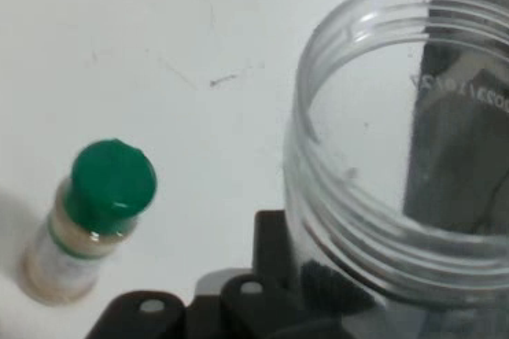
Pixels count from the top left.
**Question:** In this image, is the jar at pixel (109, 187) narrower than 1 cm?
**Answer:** No.

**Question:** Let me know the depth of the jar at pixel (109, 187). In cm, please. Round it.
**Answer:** 34 cm.

